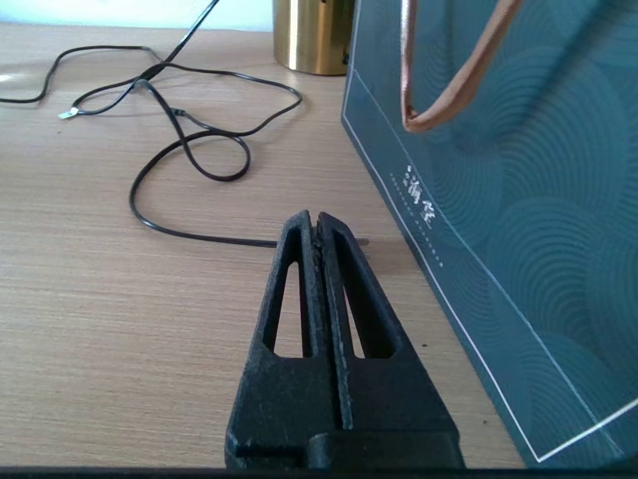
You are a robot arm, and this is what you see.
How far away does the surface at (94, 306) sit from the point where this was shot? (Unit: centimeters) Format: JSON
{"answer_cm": 25.6}

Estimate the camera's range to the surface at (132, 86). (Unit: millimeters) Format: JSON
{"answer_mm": 435}

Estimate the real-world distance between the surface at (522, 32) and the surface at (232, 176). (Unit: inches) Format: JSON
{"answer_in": 9.0}

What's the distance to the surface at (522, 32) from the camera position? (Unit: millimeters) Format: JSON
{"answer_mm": 178}

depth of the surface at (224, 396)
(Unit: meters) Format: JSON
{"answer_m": 0.224}

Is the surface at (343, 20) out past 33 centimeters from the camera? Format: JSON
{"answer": true}

